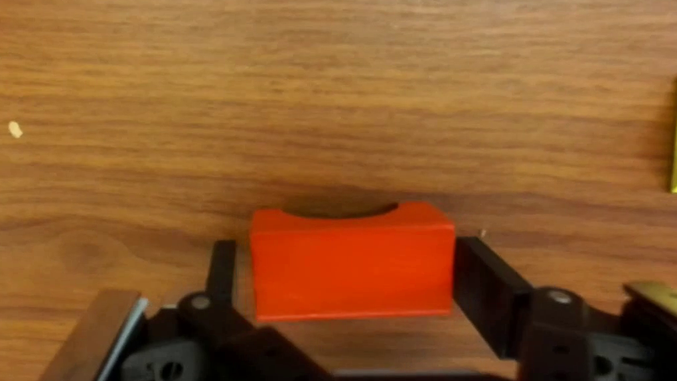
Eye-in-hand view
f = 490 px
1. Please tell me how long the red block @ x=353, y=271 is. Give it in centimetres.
About 6.2 centimeters.
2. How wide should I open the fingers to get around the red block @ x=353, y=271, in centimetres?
About 3.1 centimeters.
